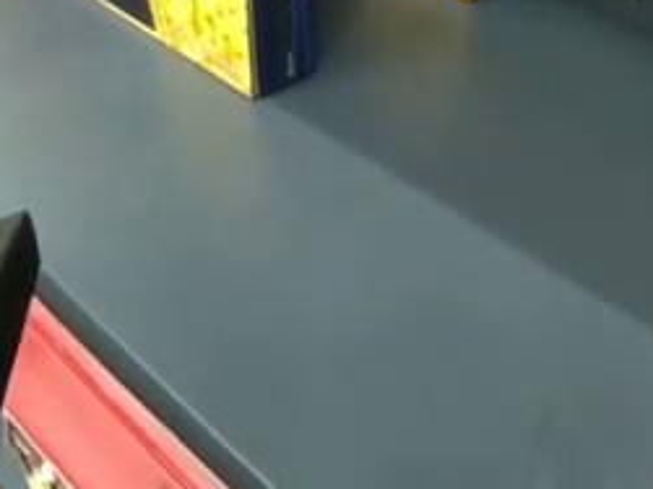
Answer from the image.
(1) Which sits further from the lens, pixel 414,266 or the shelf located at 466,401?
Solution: pixel 414,266
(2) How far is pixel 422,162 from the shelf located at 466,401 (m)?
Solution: 0.115 meters
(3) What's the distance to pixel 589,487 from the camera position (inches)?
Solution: 9.4 inches
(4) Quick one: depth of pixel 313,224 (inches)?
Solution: 12.4 inches
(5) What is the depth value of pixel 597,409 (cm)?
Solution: 25.6 centimeters
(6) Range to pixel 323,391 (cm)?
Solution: 26.3 centimeters
